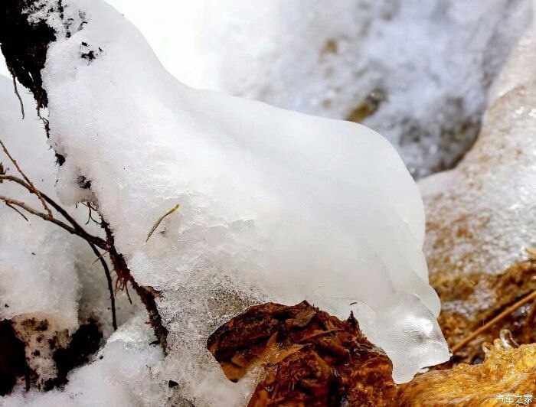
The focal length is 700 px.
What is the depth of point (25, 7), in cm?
52.7
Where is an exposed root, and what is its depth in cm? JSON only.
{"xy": [138, 289], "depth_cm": 57.6}
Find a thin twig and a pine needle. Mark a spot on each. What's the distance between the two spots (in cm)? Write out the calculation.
Thin twig: at (109, 285), depth ≈ 62.4 cm
Pine needle: at (161, 219), depth ≈ 53.7 cm
Gap in the image plane ≈ 8.5 cm
Depth gap = 62.4 − 53.7 = 8.7 cm
Total distance = √(gap in the image plane² + depth gap²) = √(8.5² + 8.7²) = 12.2 cm
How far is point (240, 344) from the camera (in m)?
0.554
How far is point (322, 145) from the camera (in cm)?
59.9
